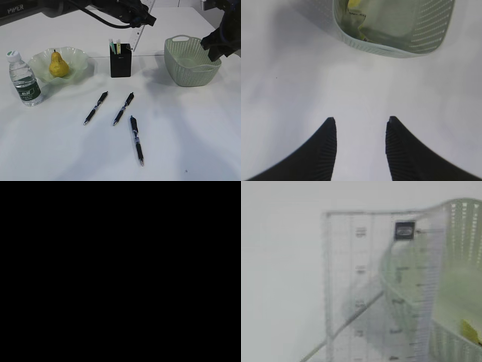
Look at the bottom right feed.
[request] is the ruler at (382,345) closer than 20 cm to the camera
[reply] Yes
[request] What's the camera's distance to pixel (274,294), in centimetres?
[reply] Roughly 46 cm
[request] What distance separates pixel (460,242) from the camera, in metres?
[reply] Roughly 0.43 m
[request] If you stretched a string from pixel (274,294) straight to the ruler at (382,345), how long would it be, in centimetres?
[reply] Roughly 37 cm
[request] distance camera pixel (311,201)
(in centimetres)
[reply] Roughly 58 cm
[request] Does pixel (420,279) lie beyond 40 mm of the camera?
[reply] Yes
